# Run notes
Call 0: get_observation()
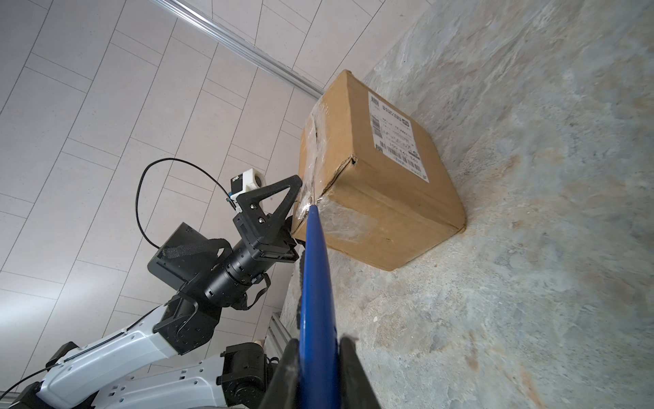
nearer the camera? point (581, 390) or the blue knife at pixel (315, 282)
blue knife at pixel (315, 282)

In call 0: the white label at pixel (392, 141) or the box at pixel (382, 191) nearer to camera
box

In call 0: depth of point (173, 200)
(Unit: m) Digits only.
0.680

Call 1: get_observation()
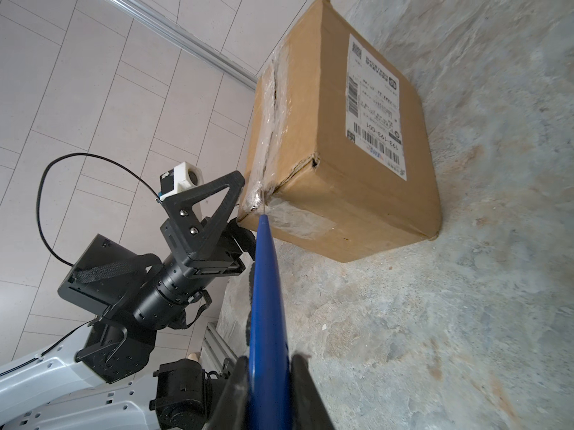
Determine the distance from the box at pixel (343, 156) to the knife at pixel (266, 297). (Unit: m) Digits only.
0.123

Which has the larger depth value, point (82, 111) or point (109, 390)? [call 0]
point (82, 111)

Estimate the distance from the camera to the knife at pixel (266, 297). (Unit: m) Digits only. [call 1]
0.096

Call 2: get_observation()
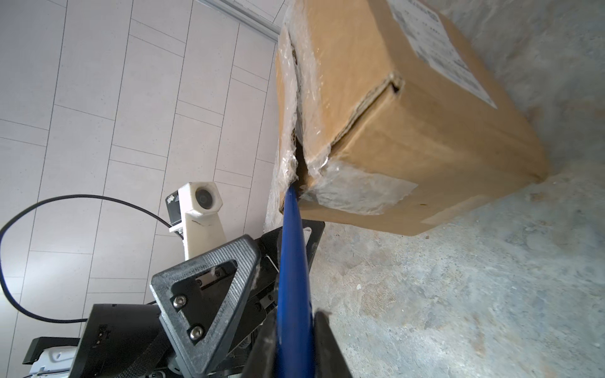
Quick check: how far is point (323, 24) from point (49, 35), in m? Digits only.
0.738

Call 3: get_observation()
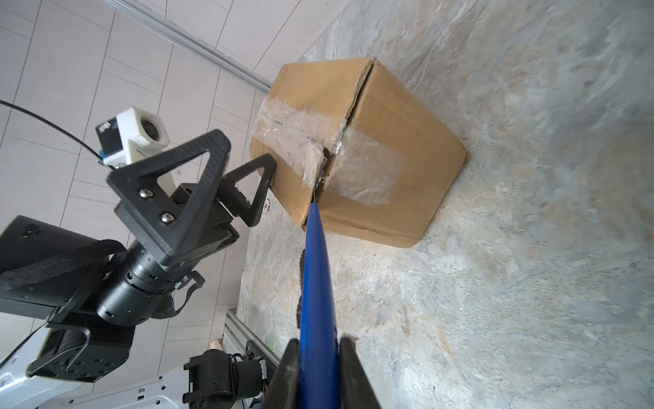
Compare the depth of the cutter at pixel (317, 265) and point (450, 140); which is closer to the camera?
cutter at pixel (317, 265)

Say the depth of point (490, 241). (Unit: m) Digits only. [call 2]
0.183

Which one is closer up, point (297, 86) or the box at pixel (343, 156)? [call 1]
box at pixel (343, 156)

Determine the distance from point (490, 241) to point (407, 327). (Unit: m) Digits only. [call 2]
0.119

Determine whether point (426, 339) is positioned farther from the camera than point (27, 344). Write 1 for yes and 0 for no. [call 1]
0

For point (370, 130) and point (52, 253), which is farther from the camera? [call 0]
point (52, 253)

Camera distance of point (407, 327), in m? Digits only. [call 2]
0.235

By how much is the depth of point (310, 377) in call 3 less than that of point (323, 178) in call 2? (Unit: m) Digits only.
0.047

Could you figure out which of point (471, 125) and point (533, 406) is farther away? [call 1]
point (471, 125)

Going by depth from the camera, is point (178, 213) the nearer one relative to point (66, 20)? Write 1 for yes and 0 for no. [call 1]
1

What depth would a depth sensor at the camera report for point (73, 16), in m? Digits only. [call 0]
0.613

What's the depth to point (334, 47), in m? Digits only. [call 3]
0.508

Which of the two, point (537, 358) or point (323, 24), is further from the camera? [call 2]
point (537, 358)

